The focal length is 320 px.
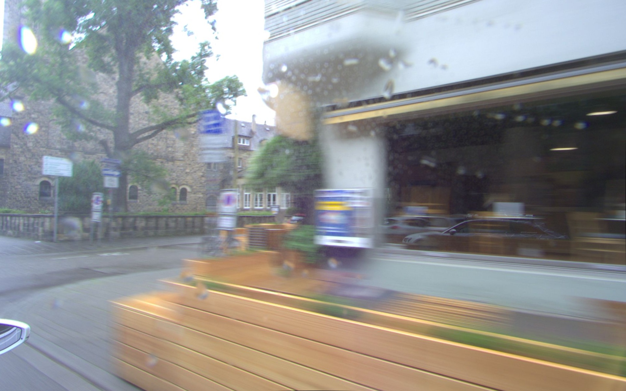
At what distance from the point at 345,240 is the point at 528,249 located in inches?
183

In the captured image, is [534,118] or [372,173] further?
[534,118]

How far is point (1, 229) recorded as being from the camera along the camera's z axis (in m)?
17.2

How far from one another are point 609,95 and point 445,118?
2.19 m

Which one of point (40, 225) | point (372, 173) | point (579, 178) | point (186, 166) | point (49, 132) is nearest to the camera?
point (372, 173)

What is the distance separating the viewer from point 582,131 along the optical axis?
9.39 m

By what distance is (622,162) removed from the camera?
8.93 metres

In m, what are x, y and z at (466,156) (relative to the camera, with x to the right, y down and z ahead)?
(5.29, -1.49, 11.06)

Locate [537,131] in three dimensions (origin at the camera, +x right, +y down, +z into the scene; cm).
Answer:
(595, -179, 849)

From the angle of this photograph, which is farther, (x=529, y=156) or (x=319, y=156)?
(x=529, y=156)

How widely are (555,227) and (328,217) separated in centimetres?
515

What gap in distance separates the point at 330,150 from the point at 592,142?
8280 mm

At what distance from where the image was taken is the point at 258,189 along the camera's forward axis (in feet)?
27.0

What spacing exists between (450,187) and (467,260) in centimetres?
1047

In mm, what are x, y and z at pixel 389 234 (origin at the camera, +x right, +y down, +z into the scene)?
(1436, 593, 6066)

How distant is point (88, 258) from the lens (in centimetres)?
981

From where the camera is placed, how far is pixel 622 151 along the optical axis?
8.94m

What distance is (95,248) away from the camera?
12829mm

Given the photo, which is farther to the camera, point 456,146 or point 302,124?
point 456,146

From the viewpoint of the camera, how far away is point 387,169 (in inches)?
250

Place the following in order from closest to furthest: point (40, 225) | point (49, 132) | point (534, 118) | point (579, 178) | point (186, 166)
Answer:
point (534, 118)
point (579, 178)
point (40, 225)
point (49, 132)
point (186, 166)

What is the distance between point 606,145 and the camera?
9116 millimetres

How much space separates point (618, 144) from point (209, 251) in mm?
12169
